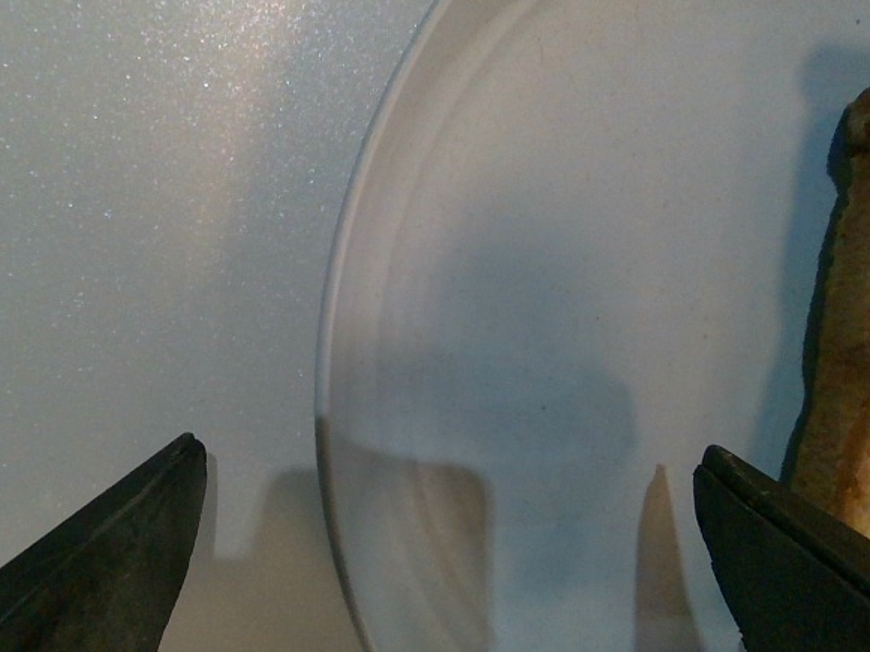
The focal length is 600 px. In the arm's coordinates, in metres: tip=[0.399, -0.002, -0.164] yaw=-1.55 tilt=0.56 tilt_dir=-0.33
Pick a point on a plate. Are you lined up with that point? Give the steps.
Plate: pixel (590, 200)
Where the gripper would land: (431, 452)
Offset right in the image ≈ 0.028 m
Offset up in the image ≈ 0.047 m
Image right, in the arm's axes = (cos(yaw), sin(yaw)) = (cos(-1.55), sin(-1.55)) = (0.021, -1.000)
Image up, in the arm's axes = (-sin(yaw), cos(yaw)) = (1.000, 0.021)
Move = offset right · image right + offset up · image up = 0.028 · (0.021, -1.000) + 0.047 · (1.000, 0.021) = (0.048, -0.027) m
New position = tip + move = (0.399, -0.002) + (0.048, -0.027) = (0.447, -0.029) m
Distance to move = √(0.048² + (-0.027)²) = 0.055 m
Lined up (within 0.02 m)? 0.055 ≥ 0.02, so no
